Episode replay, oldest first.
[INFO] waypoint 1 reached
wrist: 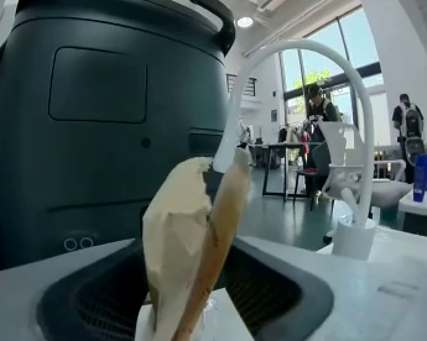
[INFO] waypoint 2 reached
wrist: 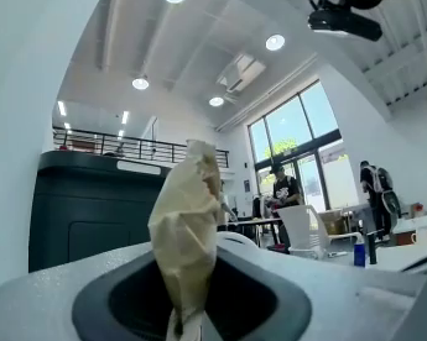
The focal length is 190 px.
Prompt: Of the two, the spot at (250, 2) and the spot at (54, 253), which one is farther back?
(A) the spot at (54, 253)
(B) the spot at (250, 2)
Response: (B) the spot at (250, 2)

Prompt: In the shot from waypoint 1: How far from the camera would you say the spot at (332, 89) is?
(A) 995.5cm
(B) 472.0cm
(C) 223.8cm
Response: (B) 472.0cm

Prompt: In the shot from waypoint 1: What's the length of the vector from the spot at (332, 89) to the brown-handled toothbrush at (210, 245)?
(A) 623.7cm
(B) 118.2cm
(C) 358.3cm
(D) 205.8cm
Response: (A) 623.7cm

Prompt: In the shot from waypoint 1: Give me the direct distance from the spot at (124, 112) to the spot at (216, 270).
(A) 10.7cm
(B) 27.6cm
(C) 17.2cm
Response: (B) 27.6cm

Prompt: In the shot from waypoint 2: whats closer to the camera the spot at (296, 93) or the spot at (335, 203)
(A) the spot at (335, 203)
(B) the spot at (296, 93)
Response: (A) the spot at (335, 203)

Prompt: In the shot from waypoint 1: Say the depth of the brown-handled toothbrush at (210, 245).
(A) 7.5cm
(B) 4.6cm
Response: (A) 7.5cm

